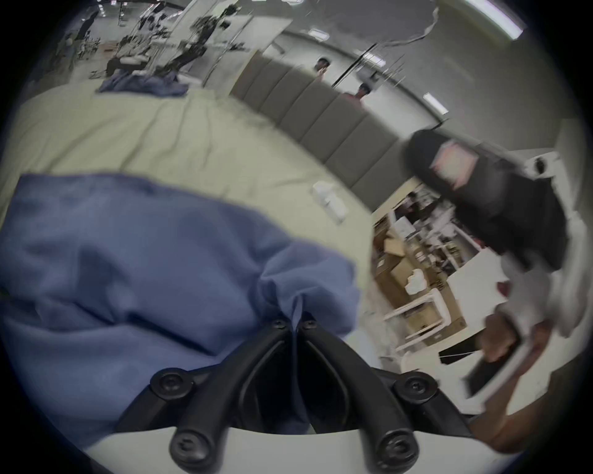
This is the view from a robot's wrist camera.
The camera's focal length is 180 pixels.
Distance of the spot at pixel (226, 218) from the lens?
Looks like 142 mm.
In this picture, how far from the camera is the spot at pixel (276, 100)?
Somewhere near 707 mm.
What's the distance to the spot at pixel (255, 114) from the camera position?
Its depth is about 667 mm.
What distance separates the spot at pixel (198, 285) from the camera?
Close to 106 mm.
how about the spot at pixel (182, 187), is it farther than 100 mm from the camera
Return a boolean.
true
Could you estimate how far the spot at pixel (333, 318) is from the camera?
118 mm from the camera.
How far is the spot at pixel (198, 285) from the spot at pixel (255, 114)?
~834 mm
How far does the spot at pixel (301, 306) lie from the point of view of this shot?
About 111 mm from the camera.
